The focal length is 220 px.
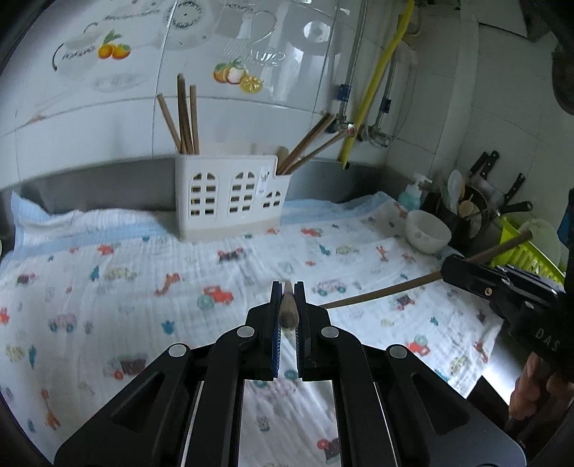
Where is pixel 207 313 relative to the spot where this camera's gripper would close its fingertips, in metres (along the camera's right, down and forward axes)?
(-0.093, 0.058, 0.098)

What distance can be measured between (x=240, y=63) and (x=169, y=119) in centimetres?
20.8

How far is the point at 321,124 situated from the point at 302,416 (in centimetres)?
35.1

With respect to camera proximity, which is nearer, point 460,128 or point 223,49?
point 223,49

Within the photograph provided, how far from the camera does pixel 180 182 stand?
272mm

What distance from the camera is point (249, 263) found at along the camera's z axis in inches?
12.37

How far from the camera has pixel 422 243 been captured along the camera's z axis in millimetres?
430

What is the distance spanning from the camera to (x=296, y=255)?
14.09 inches

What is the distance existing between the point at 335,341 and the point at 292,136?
45.3 cm

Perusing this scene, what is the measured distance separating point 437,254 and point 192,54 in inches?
26.25

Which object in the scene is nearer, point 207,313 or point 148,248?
point 207,313

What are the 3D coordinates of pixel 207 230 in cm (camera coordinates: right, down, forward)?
(-12.8, -0.2, 33.1)

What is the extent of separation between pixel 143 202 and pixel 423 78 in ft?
2.57

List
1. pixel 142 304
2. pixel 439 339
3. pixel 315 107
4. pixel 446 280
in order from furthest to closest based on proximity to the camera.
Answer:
pixel 315 107 > pixel 439 339 > pixel 142 304 > pixel 446 280

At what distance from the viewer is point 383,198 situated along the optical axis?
53.2cm

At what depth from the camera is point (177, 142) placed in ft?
0.77

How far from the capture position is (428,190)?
1.708 ft

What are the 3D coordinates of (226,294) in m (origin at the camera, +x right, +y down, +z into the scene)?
(-0.077, 0.077, 0.258)

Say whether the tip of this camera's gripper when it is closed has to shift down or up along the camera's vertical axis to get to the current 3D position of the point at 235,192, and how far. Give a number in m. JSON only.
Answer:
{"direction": "up", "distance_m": 0.094}

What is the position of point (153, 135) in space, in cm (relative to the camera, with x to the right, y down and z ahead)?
(-23.7, -16.9, 30.6)

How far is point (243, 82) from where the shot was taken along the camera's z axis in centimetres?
33.2

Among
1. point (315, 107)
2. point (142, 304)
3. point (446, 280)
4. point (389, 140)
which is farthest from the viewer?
point (389, 140)

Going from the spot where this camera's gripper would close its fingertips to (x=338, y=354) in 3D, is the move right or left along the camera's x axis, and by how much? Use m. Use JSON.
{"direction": "right", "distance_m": 0.017}

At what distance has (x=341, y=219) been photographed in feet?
1.64

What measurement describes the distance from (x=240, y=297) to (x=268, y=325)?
190mm

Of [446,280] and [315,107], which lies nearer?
[446,280]

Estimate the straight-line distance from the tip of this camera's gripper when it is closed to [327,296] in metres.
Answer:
0.18
